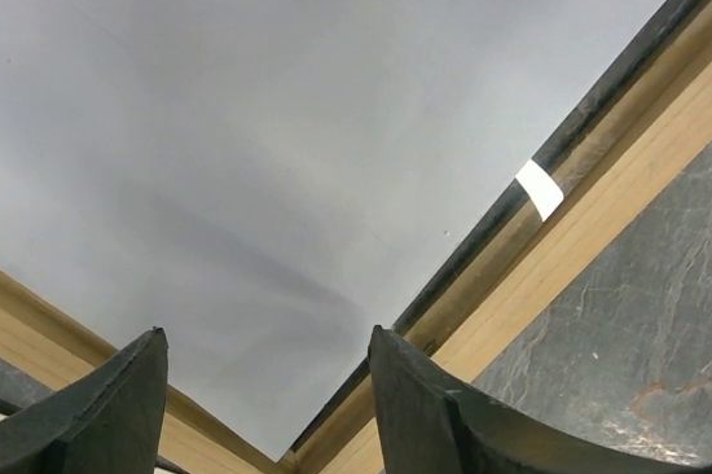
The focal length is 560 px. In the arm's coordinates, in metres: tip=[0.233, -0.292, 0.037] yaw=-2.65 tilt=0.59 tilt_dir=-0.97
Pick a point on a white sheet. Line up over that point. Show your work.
White sheet: at (216, 141)
Where the gripper would land: (276, 309)
Error right in the picture ≈ -0.016 m
Error up in the picture ≈ 0.051 m
Picture right, in the arm's axes = (cos(yaw), sin(yaw)) = (cos(-2.65), sin(-2.65)) = (-0.882, -0.472)
Picture up, in the arm's axes = (-sin(yaw), cos(yaw)) = (0.472, -0.882)
Move = error right × picture right + error up × picture up = -0.016 × (-0.882, -0.472) + 0.051 × (0.472, -0.882) = (0.038, -0.037) m
New position = tip + move = (0.233, -0.292) + (0.038, -0.037) = (0.271, -0.329) m
Distance to move = √(0.038² + (-0.037)²) = 0.053 m
Lined up already (within 0.02 m)? 0.053 ≥ 0.02, so no
